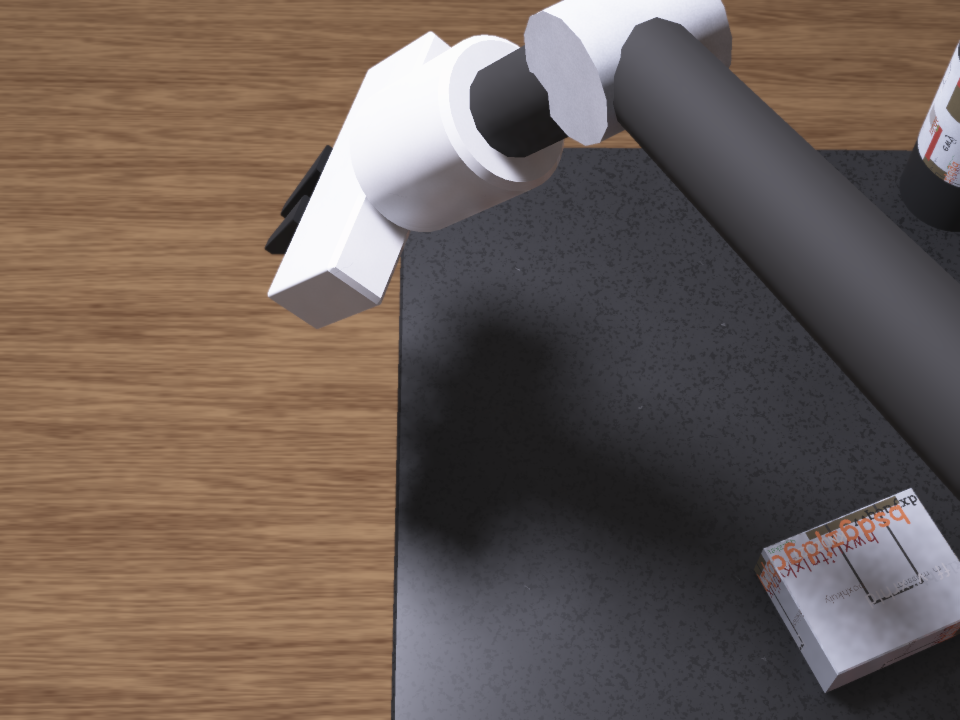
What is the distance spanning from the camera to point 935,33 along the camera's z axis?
7.341 ft

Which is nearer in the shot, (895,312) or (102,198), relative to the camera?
(895,312)

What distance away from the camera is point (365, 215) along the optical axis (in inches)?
24.20

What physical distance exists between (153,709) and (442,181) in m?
1.212

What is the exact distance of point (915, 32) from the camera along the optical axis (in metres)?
2.238

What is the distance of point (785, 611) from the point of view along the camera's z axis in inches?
28.16

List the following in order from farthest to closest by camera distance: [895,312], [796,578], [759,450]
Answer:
[759,450] → [796,578] → [895,312]

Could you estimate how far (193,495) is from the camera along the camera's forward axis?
5.846 ft

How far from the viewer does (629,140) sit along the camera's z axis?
6.907 ft

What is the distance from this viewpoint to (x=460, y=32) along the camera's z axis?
2211 mm

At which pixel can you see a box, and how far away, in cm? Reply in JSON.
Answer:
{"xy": [865, 588], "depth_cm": 70.4}

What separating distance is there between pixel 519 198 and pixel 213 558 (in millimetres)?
1002

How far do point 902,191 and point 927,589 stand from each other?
0.271 m

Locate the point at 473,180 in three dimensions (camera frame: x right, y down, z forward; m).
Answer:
(-0.003, -0.072, 0.572)

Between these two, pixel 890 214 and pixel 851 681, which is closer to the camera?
pixel 851 681

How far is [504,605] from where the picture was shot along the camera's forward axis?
0.723m

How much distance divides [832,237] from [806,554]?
339 mm

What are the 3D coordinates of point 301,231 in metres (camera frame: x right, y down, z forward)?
(-0.081, -0.058, 0.648)
